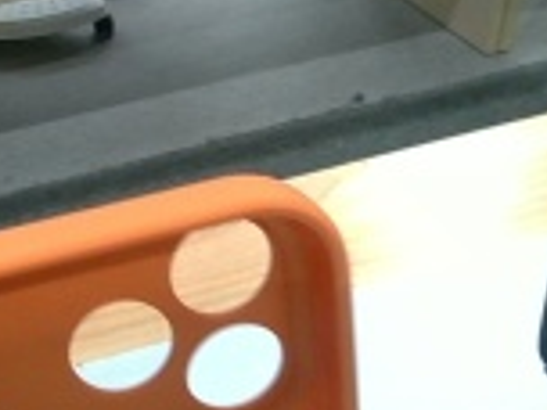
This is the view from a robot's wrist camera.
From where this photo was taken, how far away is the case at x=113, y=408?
The camera is 4.9 inches from the case at x=113, y=408.

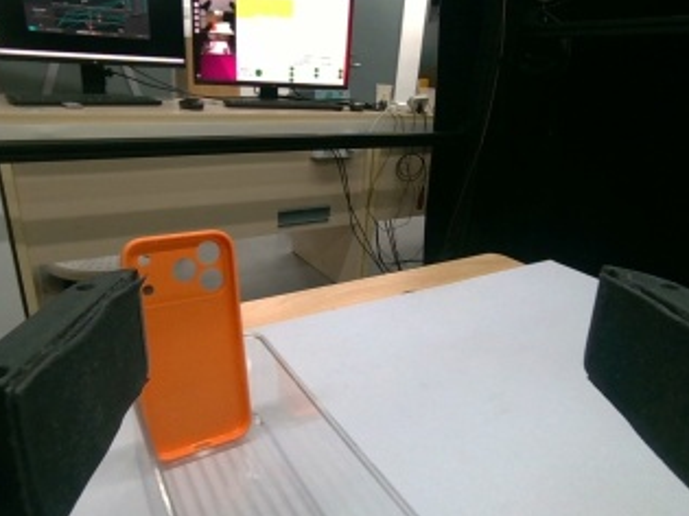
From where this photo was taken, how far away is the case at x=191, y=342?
The camera is 12.7 inches from the case at x=191, y=342.

